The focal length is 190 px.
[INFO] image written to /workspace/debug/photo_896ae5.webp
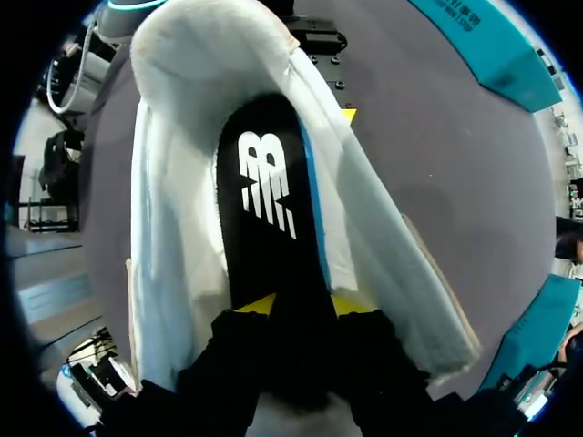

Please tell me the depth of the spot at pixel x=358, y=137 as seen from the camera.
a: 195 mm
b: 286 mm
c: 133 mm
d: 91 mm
c
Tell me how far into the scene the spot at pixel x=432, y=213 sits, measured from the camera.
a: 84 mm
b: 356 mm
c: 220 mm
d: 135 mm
d
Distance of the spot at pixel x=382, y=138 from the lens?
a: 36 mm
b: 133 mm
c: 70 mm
b
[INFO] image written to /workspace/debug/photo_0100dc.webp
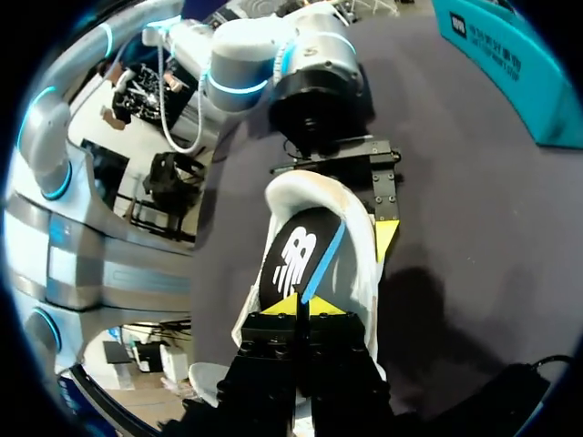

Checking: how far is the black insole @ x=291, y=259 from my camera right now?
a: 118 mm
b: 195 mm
a
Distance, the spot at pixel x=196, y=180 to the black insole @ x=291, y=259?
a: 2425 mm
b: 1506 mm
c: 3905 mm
a
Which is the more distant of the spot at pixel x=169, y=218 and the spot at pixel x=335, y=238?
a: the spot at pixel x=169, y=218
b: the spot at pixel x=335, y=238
a
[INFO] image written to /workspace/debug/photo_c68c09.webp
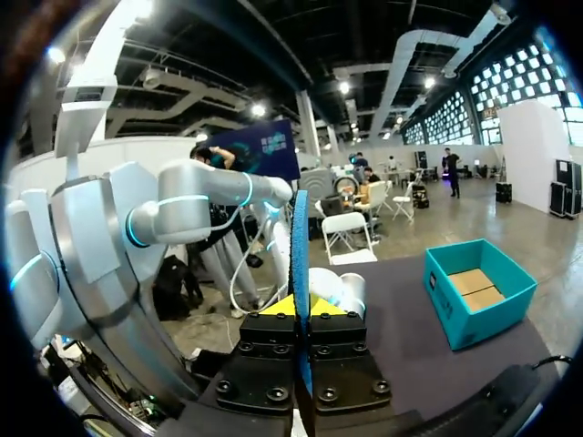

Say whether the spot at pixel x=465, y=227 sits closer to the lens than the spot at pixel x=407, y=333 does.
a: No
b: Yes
a
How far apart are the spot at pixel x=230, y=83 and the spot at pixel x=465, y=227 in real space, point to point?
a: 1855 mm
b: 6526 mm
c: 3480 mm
b
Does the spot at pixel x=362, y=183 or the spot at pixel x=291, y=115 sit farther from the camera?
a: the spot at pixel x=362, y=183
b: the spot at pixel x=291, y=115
b
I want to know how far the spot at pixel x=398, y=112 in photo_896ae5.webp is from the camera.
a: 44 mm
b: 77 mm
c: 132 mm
c
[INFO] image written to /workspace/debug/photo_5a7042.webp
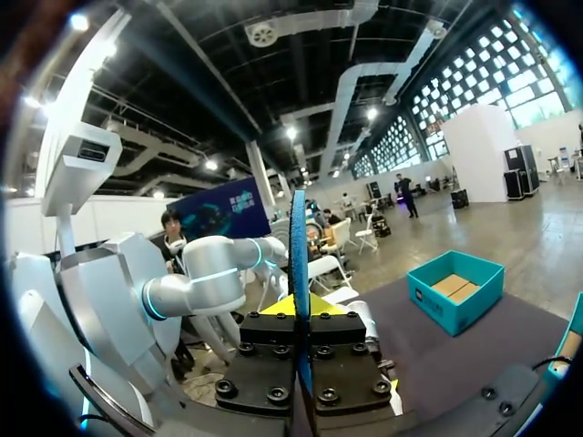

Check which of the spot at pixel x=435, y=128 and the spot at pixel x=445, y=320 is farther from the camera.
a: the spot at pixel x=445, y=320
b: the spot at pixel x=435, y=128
b
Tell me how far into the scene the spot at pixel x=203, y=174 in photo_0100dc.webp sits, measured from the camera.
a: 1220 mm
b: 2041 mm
b
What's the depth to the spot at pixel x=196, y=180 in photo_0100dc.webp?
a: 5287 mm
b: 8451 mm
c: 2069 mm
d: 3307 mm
c
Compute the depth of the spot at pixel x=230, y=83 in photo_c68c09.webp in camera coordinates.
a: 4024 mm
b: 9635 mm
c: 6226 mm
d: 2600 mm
a
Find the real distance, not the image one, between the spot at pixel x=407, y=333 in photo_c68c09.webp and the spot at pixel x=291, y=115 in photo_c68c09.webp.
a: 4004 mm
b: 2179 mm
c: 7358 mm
c
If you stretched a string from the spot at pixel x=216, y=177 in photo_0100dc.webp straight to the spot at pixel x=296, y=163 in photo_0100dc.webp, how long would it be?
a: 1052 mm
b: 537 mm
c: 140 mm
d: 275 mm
d
